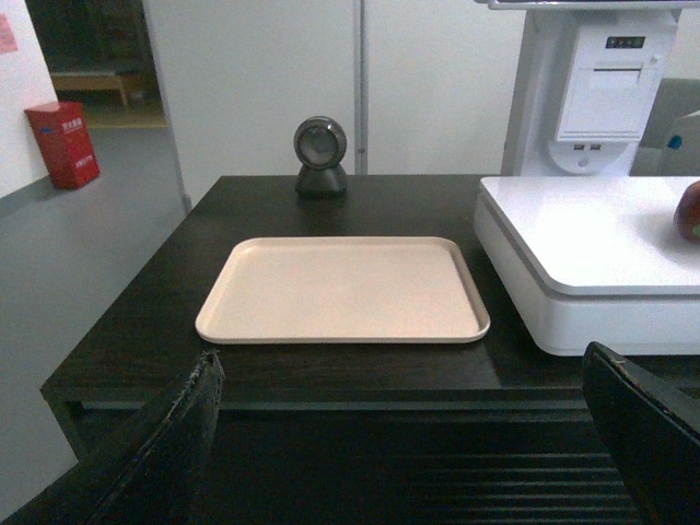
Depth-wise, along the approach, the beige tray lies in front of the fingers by 37cm.
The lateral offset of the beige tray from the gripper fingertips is 9cm left.
